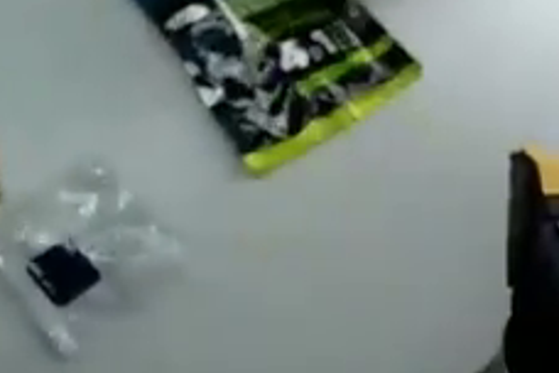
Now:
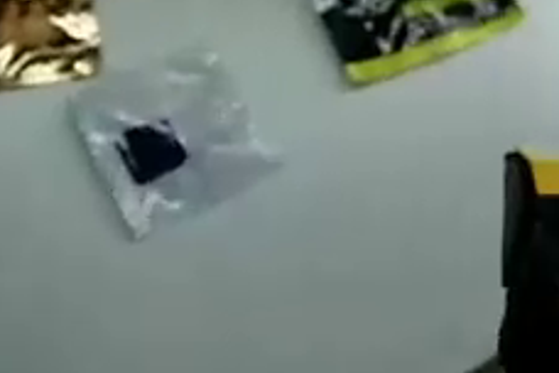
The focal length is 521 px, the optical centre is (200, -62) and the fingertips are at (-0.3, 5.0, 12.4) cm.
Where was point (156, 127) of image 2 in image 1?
[64, 247]
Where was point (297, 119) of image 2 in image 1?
[202, 219]
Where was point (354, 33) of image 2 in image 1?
[247, 122]
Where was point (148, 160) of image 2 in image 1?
[63, 282]
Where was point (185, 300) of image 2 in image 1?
out of view
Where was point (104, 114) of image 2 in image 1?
[10, 240]
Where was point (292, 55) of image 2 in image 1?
[188, 154]
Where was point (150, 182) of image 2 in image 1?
[69, 303]
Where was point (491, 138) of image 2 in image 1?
[401, 205]
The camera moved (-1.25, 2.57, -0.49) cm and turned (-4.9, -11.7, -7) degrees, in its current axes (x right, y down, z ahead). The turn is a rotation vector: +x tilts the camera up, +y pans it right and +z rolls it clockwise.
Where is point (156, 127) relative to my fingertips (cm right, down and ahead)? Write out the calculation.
Same point in image 1: (64, 247)
Lens distortion: too large to triangulate
Estimated depth ≈ 19.2 cm
Right of the camera ≈ -1.7 cm
Down from the camera ≈ 7.3 cm
Offset = (right, down, depth) − fingertips = (-1.7, 7.3, 19.2) − (-0.3, 5.0, 12.4) = (-1.4, 2.3, 6.8) cm
Is that point where the fingertips would close? no
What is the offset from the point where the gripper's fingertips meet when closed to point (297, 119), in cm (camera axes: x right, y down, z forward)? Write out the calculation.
Same point in image 1: (202, 219)
Lens distortion: too large to triangulate
Estimated depth ≈ 20.1 cm
Right of the camera ≈ 4.0 cm
Down from the camera ≈ 7.3 cm
Offset = (right, down, depth) − fingertips = (4.0, 7.3, 20.1) − (-0.3, 5.0, 12.4) = (4.3, 2.3, 7.7) cm
Is that point where the fingertips would close? no
